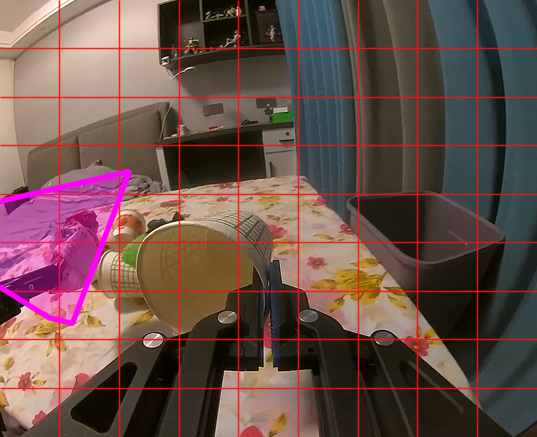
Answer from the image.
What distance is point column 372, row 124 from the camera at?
Close to 523 millimeters.
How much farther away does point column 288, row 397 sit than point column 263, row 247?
Point column 288, row 397 is 36 millimeters farther back.
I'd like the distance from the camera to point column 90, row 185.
Roughly 1448 millimeters from the viewpoint.
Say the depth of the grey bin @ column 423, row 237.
Roughly 467 millimeters.
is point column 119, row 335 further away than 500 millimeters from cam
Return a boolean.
False
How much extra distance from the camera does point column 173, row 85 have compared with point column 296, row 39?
Looks like 717 millimeters.
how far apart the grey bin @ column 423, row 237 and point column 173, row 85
Straight line: 2116 millimeters.
